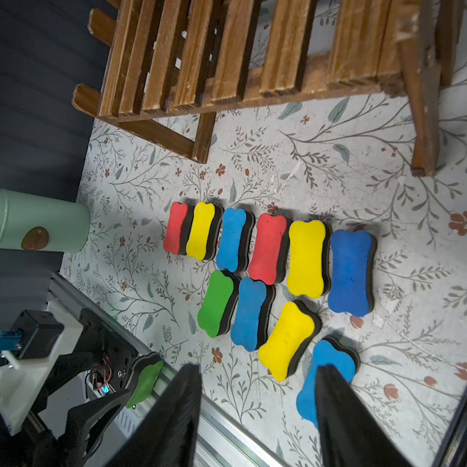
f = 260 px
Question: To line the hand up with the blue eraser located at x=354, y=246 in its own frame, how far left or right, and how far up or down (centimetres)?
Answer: right by 8.3 cm, down by 3.2 cm

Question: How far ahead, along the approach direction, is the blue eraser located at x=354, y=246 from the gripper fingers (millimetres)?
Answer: 143 mm

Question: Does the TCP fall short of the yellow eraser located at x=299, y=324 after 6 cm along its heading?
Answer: yes

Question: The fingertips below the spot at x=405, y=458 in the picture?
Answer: no

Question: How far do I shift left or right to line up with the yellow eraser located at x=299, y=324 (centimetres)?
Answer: right by 3.7 cm

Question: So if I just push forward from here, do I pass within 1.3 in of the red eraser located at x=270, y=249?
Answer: no

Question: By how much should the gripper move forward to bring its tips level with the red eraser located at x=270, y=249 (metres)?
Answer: 0.185 m

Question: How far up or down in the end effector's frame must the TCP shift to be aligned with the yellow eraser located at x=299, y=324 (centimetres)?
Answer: down by 10.6 cm

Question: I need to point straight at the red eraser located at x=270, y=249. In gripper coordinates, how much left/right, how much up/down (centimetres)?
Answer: right by 0.9 cm, down by 6.0 cm

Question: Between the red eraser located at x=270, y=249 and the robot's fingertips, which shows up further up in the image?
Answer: the red eraser located at x=270, y=249

